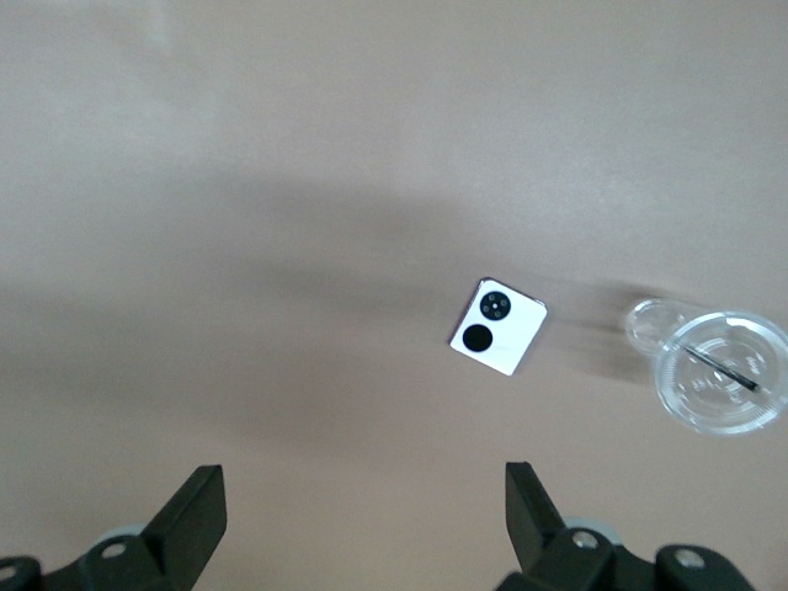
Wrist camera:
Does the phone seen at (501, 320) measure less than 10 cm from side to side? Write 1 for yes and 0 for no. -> 1
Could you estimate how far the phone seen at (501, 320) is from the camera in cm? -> about 51.2 cm
